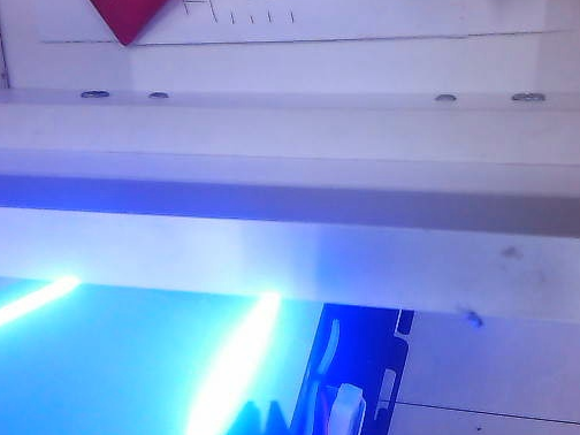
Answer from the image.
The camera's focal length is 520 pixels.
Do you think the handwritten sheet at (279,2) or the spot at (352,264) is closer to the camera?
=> spot at (352,264)
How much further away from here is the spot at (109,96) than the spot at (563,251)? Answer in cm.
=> 16.0
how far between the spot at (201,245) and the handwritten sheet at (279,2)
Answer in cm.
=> 15.4
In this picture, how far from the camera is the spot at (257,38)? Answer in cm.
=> 24.6
